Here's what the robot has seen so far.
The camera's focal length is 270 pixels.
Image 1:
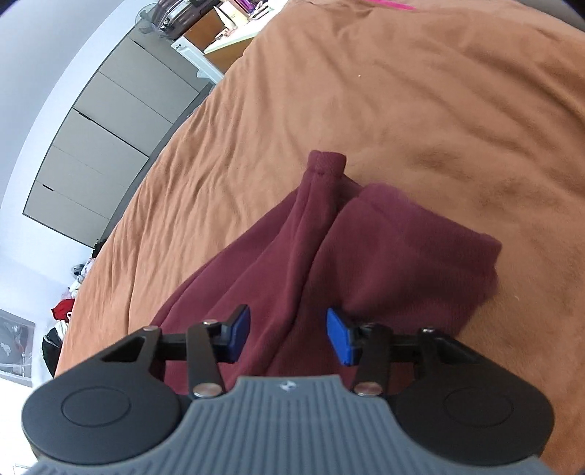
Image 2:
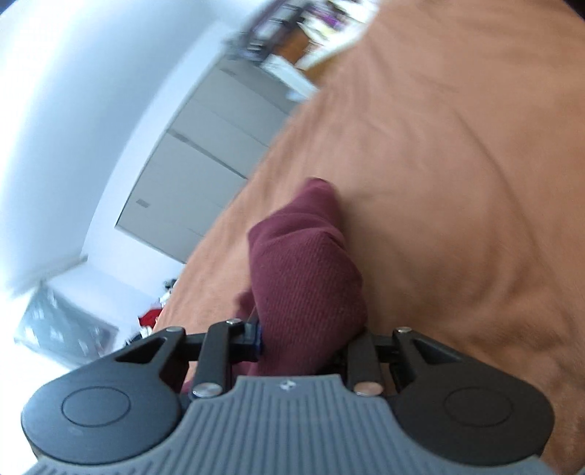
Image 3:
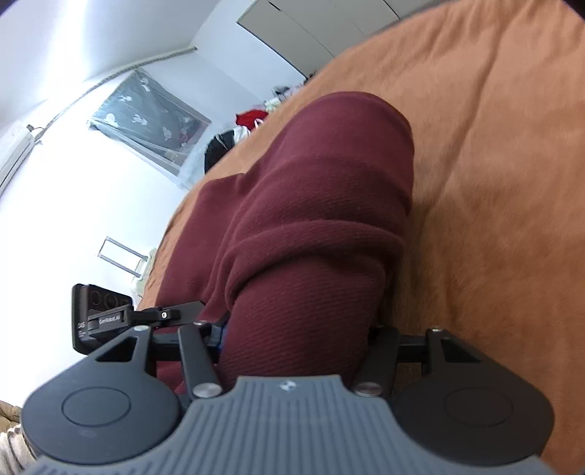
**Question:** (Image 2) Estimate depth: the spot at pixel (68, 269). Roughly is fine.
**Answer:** around 2328 mm

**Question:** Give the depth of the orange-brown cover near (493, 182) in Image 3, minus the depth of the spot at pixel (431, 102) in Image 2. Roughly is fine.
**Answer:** -137 mm

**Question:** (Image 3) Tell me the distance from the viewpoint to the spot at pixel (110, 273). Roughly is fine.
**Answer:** around 1570 mm

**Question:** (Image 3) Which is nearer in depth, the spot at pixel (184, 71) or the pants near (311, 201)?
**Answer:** the pants near (311, 201)

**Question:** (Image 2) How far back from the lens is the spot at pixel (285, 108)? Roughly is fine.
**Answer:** around 2633 mm

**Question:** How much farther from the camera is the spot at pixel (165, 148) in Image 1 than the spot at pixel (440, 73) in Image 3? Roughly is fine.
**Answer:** 212 mm

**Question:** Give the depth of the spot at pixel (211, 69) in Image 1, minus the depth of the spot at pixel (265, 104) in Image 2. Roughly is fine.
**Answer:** -1352 mm

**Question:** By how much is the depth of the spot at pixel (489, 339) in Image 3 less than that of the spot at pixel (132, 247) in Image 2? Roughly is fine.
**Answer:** 2742 mm

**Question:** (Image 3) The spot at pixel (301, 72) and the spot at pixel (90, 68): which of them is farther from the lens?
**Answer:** the spot at pixel (301, 72)

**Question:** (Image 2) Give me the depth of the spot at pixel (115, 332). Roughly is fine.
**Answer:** around 2270 mm

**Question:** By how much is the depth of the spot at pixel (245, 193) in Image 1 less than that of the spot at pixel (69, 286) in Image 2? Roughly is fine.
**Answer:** 1906 mm

